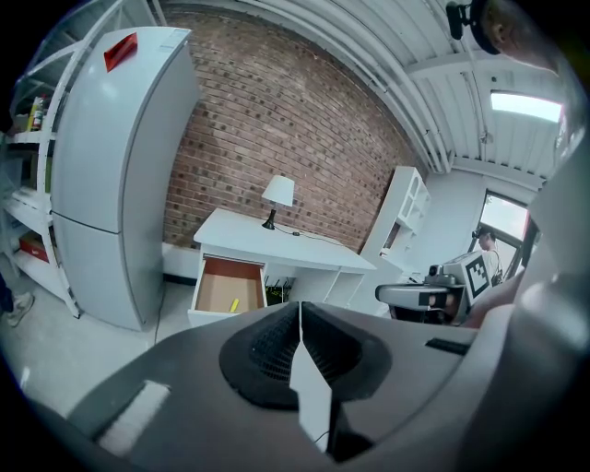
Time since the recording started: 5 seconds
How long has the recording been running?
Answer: 5 seconds
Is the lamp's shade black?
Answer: No, the lampshade is white.
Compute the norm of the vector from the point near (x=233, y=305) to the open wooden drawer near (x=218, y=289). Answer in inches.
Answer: 4.5 inches.
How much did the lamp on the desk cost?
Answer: I can't tell the lamp's price from the photo.
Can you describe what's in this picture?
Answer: A fisheye view from above a gripper shows a room with a brick wall, a white desk with a lamp and an open drawer, a tall fridge and white shelving.
